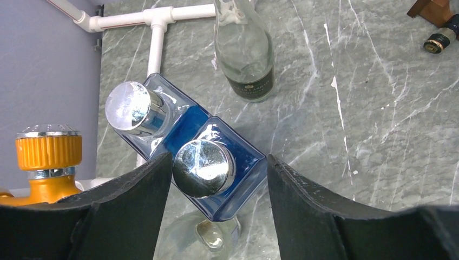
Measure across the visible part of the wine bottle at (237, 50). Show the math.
Physical size ~ 7.8 cm
Opposite edges: (215, 51), (273, 50)
Apparent size = sqrt((273 - 215)**2 + (51 - 50)**2) = 58 px
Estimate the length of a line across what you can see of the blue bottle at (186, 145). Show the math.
Physical size ~ 12.4 cm
Opposite edges: (116, 87), (249, 197)
Apparent size = sqrt((249 - 116)**2 + (197 - 87)**2) = 173 px
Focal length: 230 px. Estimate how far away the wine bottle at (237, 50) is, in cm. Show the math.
Distance from the camera = focal length * physical size / apparent size = 230 * 7.8 / 58 = 30.9 cm
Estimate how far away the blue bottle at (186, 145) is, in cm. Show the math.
Distance from the camera = focal length * physical size / apparent size = 230 * 12.4 / 173 = 16.5 cm
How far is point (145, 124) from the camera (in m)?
0.150
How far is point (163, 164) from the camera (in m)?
0.129
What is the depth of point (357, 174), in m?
0.395
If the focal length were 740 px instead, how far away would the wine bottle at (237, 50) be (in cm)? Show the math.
Distance from the camera = focal length * physical size / apparent size = 740 * 7.8 / 58 = 99.5 cm
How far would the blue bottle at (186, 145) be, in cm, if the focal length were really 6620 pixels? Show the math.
Distance from the camera = focal length * physical size / apparent size = 6620 * 12.4 / 173 = 474.5 cm
